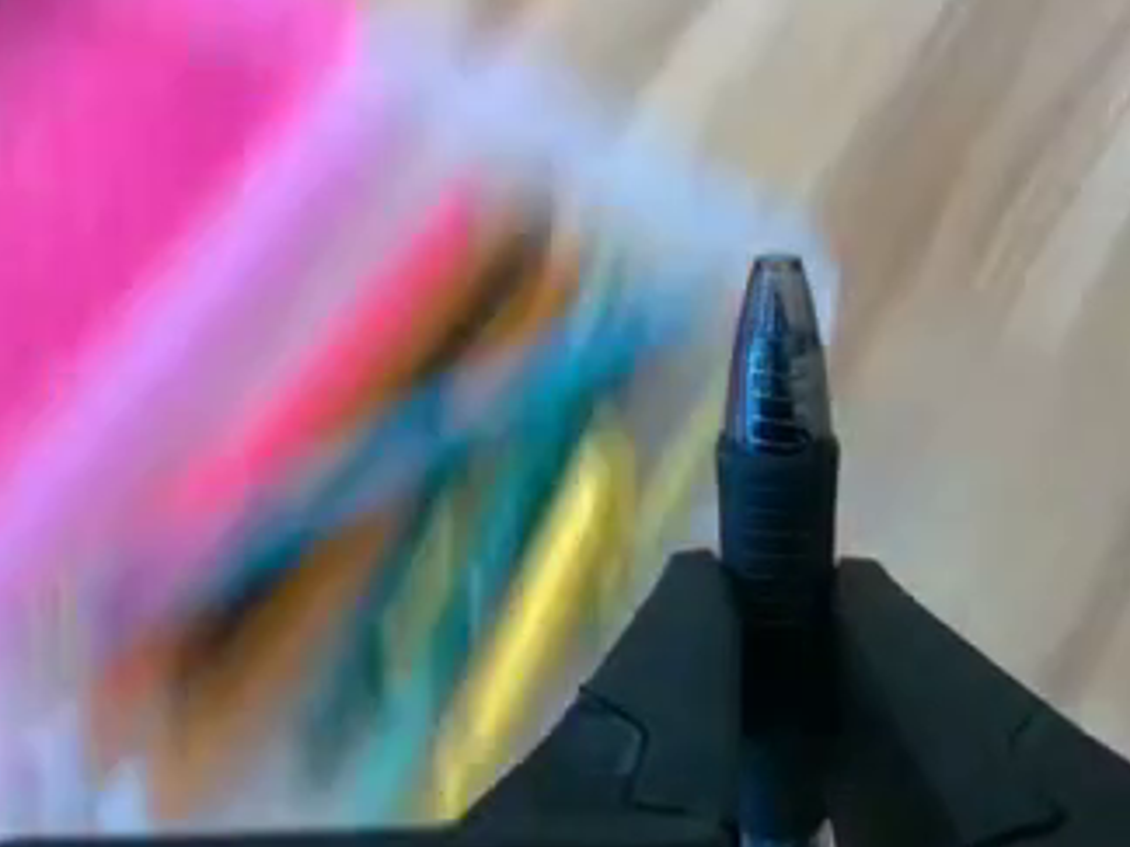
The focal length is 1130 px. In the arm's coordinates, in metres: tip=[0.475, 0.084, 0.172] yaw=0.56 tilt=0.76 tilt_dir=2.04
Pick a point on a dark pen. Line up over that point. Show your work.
Dark pen: at (779, 444)
Where the gripper would land: (687, 789)
Offset right in the image: about -0.005 m, ignoring height (the point only appears right of the landing spot because of the viewpoint)
Offset up in the image: about 0.010 m
Image right, in the arm's axes = (cos(yaw), sin(yaw)) = (cos(0.56), sin(0.56)) = (0.847, 0.531)
Image up, in the arm's axes = (-sin(yaw), cos(yaw)) = (-0.531, 0.847)
Move = offset right * image right + offset up * image up = -0.005 * (0.847, 0.531) + 0.010 * (-0.531, 0.847) = (-0.010, 0.006) m
New position = tip + move = (0.475, 0.084) + (-0.010, 0.006) = (0.465, 0.090) m
Length of the move = sqrt((-0.010)^2 + 0.006^2) = 0.012 m
Already lined up (within 0.02 m)? 0.012 < 0.02, so yes
